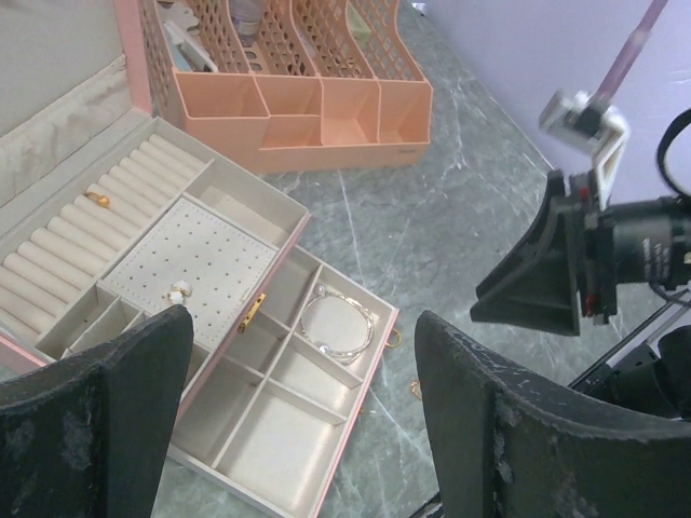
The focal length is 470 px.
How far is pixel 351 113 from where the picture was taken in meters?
0.604

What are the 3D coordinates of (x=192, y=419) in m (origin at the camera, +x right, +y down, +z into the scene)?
(-0.123, 0.128, 0.366)

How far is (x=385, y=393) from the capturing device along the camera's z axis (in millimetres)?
455

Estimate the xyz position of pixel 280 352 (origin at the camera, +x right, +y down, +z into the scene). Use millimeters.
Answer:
(-57, 81, 400)

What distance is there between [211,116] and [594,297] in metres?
0.398

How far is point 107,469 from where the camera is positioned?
0.288 feet

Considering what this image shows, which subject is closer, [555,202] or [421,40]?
[555,202]

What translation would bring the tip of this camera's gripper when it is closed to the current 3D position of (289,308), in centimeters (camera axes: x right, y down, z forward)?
(-4.1, 2.9, 30.4)

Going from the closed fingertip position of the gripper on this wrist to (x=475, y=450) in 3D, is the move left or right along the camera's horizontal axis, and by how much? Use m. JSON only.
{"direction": "right", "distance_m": 0.039}

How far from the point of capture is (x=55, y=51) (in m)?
0.312

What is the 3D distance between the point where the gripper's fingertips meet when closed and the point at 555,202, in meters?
0.240

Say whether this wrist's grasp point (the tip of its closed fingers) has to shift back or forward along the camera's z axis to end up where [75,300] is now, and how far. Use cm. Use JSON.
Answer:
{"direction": "forward", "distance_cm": 16.3}

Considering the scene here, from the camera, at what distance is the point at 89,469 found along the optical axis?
0.265ft

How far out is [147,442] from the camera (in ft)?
0.356

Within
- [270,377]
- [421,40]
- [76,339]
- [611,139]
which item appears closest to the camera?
[611,139]

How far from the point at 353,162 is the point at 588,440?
557mm

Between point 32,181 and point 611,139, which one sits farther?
point 32,181

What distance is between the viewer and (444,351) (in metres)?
0.113

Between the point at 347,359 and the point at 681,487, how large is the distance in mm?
412

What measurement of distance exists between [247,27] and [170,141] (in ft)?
0.933

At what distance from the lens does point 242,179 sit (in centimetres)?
42.9

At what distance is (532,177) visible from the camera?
2.466 feet

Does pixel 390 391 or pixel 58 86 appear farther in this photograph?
pixel 390 391

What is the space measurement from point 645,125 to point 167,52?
2.243 feet

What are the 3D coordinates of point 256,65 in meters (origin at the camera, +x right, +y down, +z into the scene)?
(-0.122, -0.265, 0.631)

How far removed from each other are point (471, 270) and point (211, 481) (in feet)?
1.259

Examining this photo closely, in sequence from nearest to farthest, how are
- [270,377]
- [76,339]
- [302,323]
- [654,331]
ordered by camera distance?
[76,339]
[270,377]
[302,323]
[654,331]
